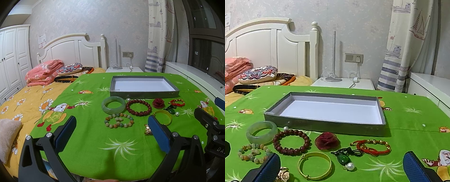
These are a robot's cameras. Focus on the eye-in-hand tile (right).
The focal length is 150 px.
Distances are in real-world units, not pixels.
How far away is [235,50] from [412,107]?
77.07 inches

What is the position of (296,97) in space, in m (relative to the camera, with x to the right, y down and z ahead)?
(-0.139, 0.022, 0.491)

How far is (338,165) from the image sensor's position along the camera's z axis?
227 mm

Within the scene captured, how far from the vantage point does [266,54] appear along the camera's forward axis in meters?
1.46

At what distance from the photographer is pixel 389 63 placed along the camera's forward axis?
1.06 meters

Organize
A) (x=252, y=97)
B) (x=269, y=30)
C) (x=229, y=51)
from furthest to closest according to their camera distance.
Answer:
(x=229, y=51), (x=269, y=30), (x=252, y=97)

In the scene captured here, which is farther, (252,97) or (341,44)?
(341,44)

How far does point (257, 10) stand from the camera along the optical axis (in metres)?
1.36

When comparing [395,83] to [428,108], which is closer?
[428,108]

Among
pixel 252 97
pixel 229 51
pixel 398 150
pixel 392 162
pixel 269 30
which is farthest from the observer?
pixel 229 51

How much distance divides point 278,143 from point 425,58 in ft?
3.09

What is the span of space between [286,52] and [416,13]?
123.3cm

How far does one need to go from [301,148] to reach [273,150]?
0.06m

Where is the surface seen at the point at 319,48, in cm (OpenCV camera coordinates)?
(-17.7, -42.8, 141.8)

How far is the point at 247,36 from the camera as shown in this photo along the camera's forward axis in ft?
4.64

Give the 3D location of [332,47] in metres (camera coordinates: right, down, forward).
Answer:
(-0.055, -0.428, 1.400)

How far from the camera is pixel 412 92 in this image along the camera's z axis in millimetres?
796

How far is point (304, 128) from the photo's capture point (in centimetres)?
32.4

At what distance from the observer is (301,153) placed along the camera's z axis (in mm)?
253

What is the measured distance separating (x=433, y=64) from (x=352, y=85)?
0.65 meters

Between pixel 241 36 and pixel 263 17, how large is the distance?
38.3 cm

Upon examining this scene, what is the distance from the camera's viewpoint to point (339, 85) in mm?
1200

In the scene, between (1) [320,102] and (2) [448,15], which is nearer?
(1) [320,102]
